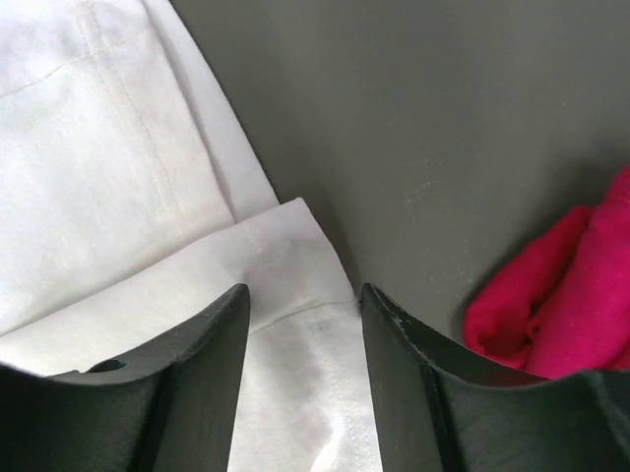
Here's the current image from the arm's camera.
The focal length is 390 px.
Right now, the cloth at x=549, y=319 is 8.9cm from the gripper tips.
